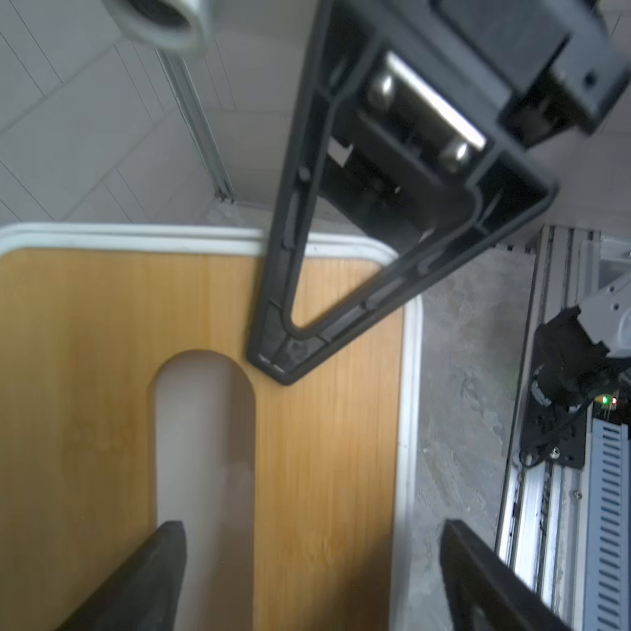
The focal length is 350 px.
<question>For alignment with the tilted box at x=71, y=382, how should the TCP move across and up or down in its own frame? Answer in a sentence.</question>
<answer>It's 68 mm left and 32 mm up in the gripper's frame.</answer>
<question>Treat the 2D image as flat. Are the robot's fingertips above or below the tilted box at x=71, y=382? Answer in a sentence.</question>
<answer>The robot's fingertips appear below the tilted box at x=71, y=382 in the 2D image.</answer>
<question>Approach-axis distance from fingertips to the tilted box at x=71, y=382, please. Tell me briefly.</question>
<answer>Roughly 20 mm.</answer>
